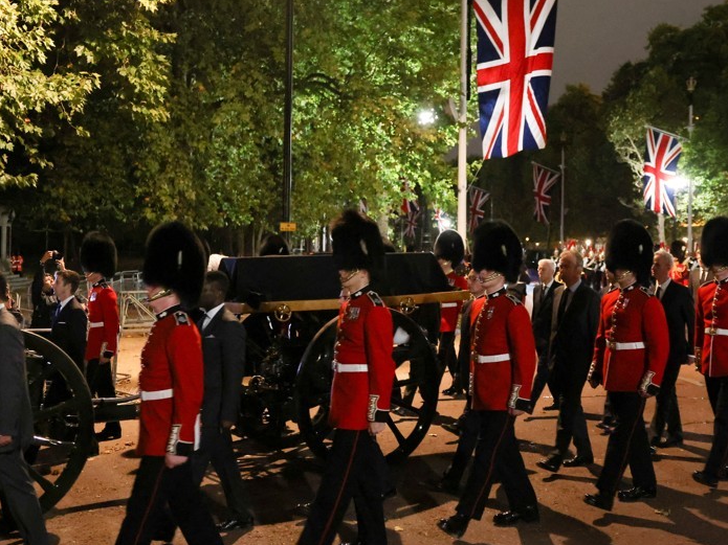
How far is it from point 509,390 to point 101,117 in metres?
12.1

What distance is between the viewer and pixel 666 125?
45.3 meters

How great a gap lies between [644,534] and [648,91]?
42326mm

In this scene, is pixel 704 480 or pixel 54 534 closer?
pixel 54 534

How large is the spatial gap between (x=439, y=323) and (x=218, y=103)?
386 inches

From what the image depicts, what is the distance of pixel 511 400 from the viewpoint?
19.7ft

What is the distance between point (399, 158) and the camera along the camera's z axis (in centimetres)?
2153

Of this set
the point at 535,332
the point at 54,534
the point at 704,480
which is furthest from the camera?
the point at 535,332

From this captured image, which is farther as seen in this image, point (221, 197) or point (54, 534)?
point (221, 197)

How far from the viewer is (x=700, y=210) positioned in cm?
4347

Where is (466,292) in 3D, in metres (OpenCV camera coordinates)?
(1.04, 0.20, 9.35)

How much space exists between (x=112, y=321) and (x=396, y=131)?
12.4m

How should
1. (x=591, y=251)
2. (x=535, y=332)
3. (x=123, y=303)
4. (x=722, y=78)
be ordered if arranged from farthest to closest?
(x=722, y=78) → (x=591, y=251) → (x=123, y=303) → (x=535, y=332)

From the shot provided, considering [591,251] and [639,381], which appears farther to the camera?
[591,251]

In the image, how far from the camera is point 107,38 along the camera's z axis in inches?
558

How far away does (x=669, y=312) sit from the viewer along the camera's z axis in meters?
8.25

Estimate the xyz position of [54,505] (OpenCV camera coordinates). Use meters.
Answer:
(-2.15, 1.63, 6.22)

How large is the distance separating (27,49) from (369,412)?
896 cm

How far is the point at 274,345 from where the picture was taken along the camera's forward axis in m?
7.78

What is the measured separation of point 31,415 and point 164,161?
12.1m

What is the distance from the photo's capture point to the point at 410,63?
69.6ft

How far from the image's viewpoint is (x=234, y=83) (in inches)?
681

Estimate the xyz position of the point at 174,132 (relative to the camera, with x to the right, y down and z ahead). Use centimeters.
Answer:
(-351, -260, 1682)
